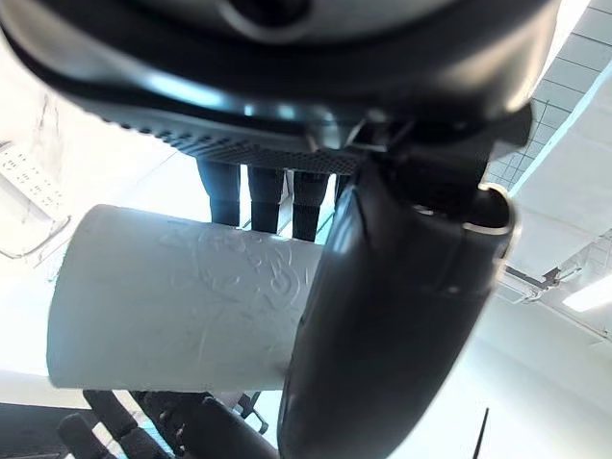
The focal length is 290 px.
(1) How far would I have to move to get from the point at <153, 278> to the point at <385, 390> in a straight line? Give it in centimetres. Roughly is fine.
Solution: ~7 cm
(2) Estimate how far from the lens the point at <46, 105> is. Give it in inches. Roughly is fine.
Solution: About 27 in.
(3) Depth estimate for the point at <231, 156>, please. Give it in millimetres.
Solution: Approximately 78 mm.
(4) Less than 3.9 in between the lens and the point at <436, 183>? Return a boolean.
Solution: true
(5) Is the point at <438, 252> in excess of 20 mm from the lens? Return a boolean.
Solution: true
